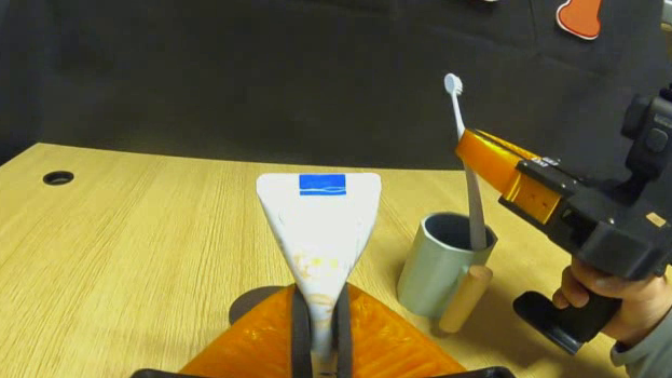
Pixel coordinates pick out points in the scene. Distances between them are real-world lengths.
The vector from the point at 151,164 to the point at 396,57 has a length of 20.1 inches.
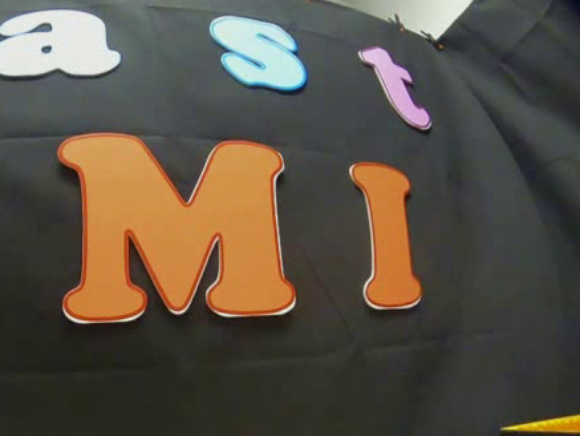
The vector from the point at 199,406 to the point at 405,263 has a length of 20.5 inches.
